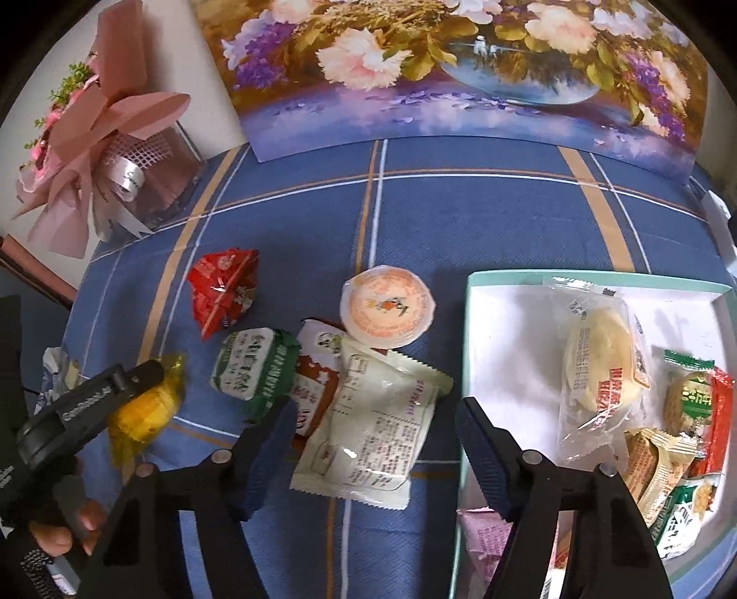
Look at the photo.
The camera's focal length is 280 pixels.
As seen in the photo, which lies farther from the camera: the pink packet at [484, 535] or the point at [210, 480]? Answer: pink packet at [484, 535]
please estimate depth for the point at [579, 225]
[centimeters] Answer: 17.5
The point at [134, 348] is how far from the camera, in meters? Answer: 0.229
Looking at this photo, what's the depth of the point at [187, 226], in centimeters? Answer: 28.0
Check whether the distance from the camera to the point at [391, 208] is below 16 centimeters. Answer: No.
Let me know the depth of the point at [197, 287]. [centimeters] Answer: 16.6
